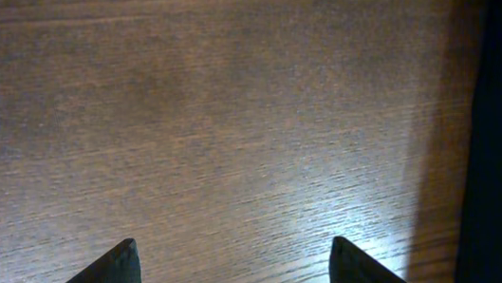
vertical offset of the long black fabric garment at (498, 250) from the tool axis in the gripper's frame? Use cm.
5 down
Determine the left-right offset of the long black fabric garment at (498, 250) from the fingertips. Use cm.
14 right
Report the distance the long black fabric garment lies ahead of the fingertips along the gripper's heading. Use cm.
5
